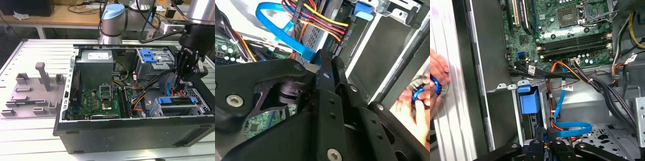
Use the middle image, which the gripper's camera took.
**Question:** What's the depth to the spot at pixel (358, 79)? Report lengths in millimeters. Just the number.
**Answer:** 291

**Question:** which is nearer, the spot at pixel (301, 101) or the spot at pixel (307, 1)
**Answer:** spot at pixel (301, 101)

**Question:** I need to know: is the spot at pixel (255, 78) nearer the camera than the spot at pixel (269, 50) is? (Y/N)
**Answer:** Y

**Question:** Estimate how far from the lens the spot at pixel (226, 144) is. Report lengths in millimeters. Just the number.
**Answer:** 63

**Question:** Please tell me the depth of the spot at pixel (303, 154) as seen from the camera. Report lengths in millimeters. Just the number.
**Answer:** 67

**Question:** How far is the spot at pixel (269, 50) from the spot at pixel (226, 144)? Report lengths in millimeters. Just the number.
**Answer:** 222

